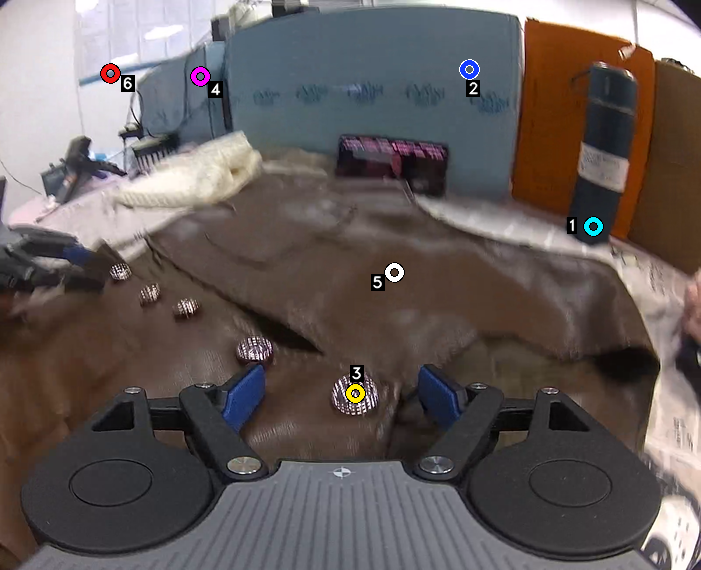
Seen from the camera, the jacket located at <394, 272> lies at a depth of 22.7cm.
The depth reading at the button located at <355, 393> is 14.7cm.
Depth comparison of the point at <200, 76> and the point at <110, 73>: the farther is the point at <110, 73>.
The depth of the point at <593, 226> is 29.6cm.
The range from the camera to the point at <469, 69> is 31.8cm.
